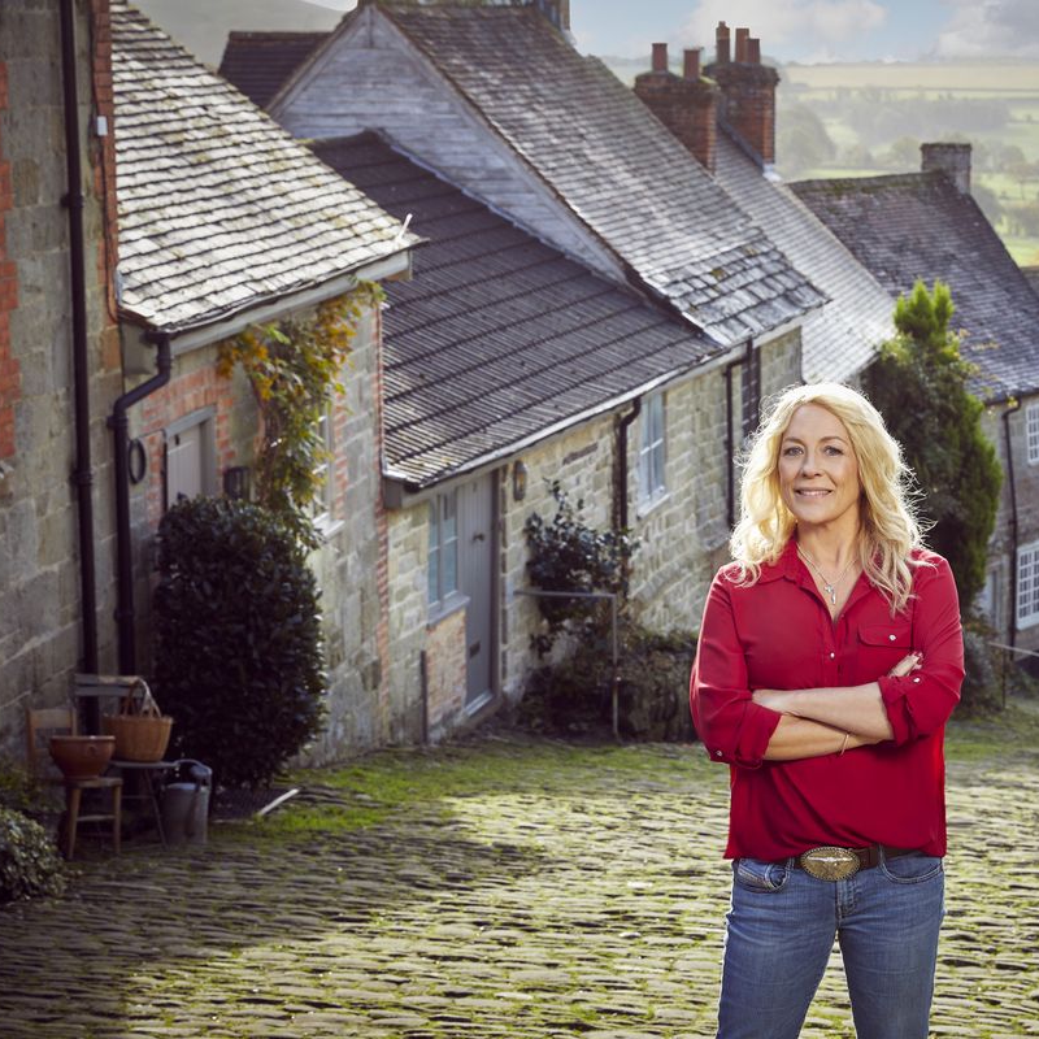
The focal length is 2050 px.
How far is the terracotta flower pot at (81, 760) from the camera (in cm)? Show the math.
Edge pixels: (49, 752), (114, 752)
Physical size: about 31.9 cm
Size in pixels = 114 - 49 = 65 px
Distance from the camera = focal length * physical size / size in pixels = 2050 * 31.9 / 65 = 1006.1 cm
